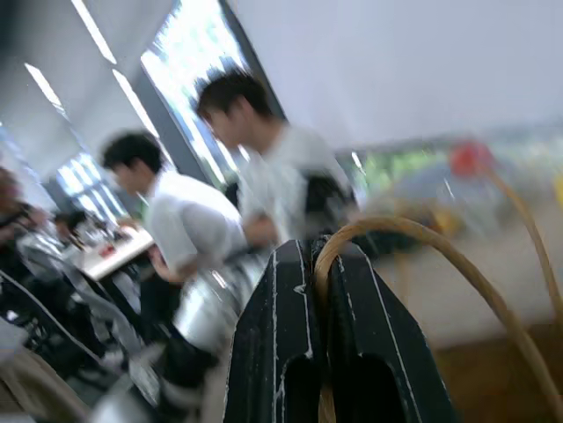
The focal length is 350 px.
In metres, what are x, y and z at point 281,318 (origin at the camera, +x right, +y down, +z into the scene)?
(0.001, 0.020, 0.064)

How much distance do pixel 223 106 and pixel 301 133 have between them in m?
0.217

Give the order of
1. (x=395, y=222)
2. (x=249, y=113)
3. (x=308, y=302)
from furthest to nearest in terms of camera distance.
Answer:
(x=249, y=113) → (x=395, y=222) → (x=308, y=302)

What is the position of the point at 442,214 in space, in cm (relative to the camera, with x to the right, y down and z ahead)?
(23.9, 0.4, 50.0)

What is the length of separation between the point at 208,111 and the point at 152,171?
1.042 ft

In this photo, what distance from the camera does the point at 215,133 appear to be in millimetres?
931

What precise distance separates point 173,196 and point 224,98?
311 mm

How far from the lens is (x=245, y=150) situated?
37.16 inches

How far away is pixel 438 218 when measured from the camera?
1.656ft

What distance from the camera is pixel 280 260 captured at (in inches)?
3.05

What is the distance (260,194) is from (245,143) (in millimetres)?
142

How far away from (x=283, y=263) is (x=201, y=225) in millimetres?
934

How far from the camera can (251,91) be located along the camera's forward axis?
0.908 m

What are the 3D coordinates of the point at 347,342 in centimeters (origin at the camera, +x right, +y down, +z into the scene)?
(1.3, 2.3, 6.2)

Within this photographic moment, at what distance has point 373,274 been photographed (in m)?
0.074

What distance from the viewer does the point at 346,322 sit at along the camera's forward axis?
6.4cm

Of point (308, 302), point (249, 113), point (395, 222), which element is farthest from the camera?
point (249, 113)

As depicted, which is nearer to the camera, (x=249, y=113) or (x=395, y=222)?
(x=395, y=222)

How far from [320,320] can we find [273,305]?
0.014 meters

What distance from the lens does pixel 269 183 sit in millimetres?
924

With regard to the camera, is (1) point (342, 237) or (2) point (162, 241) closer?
(1) point (342, 237)

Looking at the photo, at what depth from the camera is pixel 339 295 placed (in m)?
0.069
